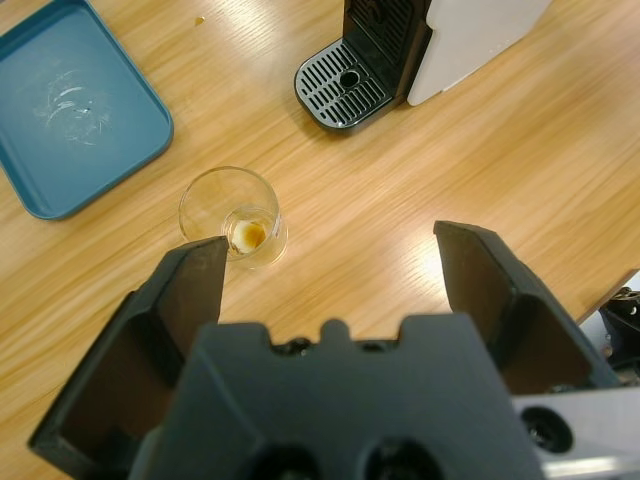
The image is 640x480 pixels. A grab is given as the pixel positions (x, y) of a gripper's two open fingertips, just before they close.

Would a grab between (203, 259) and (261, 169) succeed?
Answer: Yes

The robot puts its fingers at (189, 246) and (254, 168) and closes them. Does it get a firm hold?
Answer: Yes

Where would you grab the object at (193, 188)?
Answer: [[255, 206], [279, 182]]

